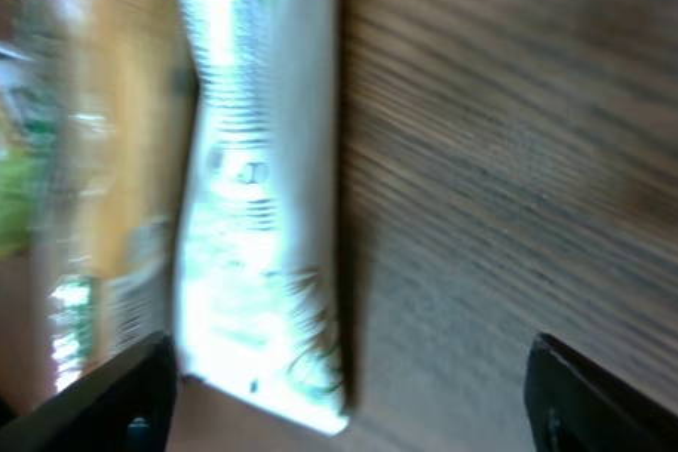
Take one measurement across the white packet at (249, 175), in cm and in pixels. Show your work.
True size ≈ 4.3 cm
Edges: (188, 177), (333, 174)
Apparent size = √((333 − 188)² + (177 − 174)²) = 145 px
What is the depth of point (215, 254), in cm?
14.6
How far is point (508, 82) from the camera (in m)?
0.127
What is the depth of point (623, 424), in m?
0.061
